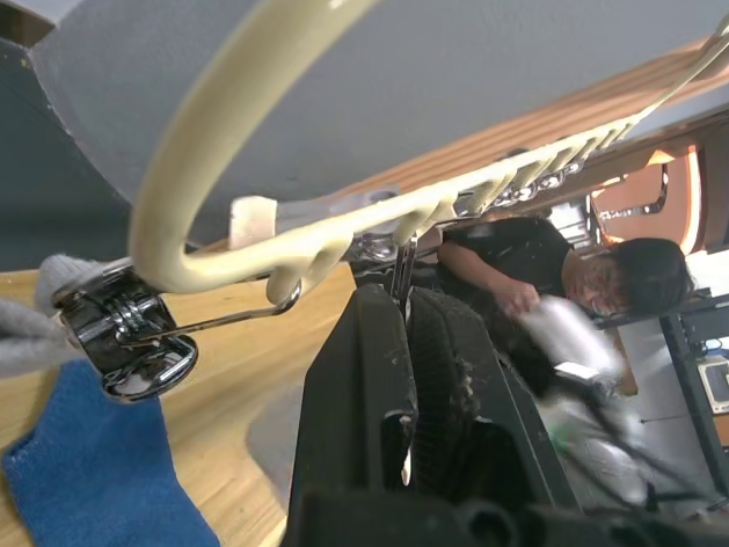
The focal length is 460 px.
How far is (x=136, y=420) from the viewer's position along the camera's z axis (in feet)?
1.001

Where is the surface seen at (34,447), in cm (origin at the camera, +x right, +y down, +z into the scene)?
(-18.7, 9.8, 25.4)

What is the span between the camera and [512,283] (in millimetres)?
929

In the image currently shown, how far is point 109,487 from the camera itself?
0.274 m

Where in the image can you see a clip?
(123, 342)

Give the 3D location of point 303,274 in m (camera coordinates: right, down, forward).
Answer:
(-0.012, 0.000, 0.086)

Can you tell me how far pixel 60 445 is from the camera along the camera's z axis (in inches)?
10.38

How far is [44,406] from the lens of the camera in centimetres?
26.7

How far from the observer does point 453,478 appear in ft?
0.212

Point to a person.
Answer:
(549,262)

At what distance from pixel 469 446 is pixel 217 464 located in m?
0.335

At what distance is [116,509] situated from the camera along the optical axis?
27.2 centimetres

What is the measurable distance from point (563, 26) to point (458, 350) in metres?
0.513

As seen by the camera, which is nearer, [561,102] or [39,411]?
[39,411]

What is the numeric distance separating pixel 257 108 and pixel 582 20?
50.8 cm

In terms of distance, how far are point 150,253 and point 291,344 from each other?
40.6 cm

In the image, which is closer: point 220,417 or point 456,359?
point 456,359

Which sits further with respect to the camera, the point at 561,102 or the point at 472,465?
the point at 561,102

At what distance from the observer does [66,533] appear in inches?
9.76
